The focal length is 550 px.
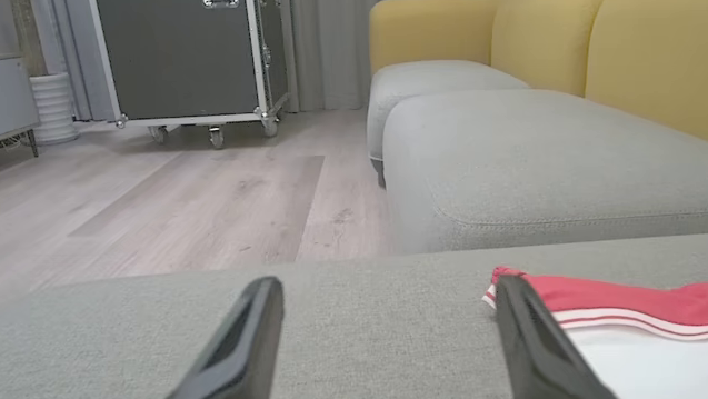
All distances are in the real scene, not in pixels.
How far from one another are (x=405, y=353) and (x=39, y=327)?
280 mm

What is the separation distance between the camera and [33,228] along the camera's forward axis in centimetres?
174.7

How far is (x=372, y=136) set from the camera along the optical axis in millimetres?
1938

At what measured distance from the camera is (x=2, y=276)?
142.4 centimetres

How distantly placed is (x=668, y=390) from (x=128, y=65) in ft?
8.911

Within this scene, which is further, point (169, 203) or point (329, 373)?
point (169, 203)

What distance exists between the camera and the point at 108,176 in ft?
7.614

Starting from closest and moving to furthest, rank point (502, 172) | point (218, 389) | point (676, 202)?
point (218, 389) < point (676, 202) < point (502, 172)

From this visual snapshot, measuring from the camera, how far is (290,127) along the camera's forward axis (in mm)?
3128

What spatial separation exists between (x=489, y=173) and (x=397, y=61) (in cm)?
215.8

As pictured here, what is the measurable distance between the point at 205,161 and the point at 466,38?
139.9 centimetres

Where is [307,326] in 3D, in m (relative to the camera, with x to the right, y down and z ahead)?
(-0.031, 0.084, 0.359)

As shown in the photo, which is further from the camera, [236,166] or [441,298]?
[236,166]

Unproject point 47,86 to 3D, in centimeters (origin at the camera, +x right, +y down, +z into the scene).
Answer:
(-157.9, -58.1, 293.3)

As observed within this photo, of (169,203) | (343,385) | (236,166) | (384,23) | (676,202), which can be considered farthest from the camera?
(384,23)

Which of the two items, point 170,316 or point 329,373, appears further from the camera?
point 170,316

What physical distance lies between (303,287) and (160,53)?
240.8cm

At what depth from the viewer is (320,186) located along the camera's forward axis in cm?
202.9

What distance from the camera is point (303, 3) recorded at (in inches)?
139.91

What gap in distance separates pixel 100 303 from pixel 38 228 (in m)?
1.523

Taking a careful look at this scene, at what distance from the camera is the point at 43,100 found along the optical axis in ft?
9.657

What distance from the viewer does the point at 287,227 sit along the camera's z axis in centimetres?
163.4

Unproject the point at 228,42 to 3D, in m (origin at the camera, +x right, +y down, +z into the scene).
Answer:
(-0.560, -0.701, 2.550)
